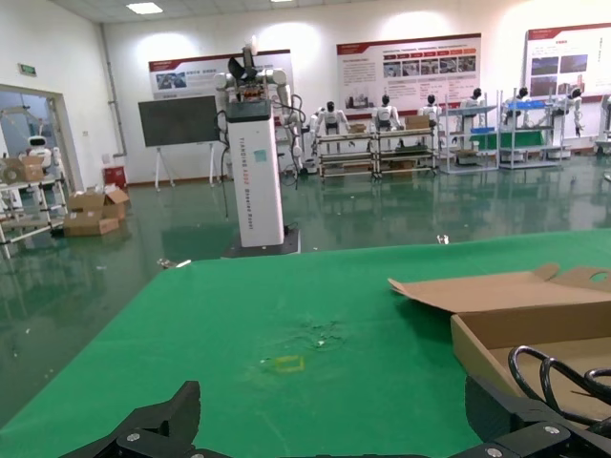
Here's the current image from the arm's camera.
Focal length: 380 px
Please tell me the depth of the open cardboard box at (520, 329) as seen from the camera.
=> About 0.49 meters.
Locate the green cloth and estimate the distance from the camera (metres).
=> (286, 324), 0.61 meters
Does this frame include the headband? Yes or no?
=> no
